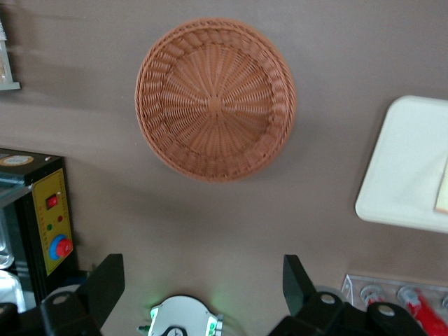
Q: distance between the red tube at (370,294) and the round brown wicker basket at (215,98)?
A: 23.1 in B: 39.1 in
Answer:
A
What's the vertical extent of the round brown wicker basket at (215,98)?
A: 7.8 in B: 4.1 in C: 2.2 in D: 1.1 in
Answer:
C
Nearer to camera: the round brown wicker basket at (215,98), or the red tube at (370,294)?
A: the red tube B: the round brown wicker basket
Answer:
B
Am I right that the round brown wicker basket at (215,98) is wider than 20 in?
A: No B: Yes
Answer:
A
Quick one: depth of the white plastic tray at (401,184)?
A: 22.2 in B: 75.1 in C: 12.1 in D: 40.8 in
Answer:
A
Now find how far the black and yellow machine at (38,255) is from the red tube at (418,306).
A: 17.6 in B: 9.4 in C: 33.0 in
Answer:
C
